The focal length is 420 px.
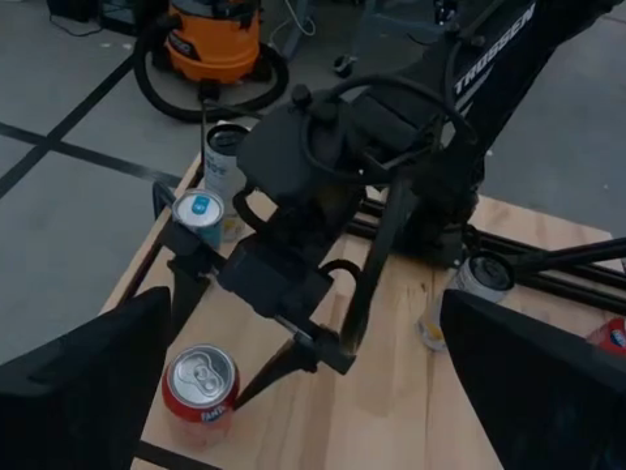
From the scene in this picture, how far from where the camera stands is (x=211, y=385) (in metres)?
0.332

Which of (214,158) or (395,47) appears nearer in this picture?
(214,158)

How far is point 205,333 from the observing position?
48.2 centimetres

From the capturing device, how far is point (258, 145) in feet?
0.876

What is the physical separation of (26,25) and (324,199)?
2.878 m

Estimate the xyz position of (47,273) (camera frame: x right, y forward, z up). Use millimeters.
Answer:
(-913, 1374, -132)

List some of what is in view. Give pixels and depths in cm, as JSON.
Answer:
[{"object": "can", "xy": [201, 384], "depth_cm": 33.0}]

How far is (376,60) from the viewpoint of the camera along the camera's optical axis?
2729 mm

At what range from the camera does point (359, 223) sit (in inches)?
27.07

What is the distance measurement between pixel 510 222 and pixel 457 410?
384 mm

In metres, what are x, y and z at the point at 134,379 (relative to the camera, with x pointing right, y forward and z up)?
(-0.035, 0.081, -0.029)

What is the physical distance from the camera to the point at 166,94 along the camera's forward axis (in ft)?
6.913

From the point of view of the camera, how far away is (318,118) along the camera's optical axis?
0.864 ft

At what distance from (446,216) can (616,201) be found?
2.069 meters

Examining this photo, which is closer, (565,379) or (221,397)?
(565,379)

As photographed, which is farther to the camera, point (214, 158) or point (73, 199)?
point (73, 199)

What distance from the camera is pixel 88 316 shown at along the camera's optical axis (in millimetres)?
1312

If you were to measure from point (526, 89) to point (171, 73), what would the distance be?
2138 millimetres
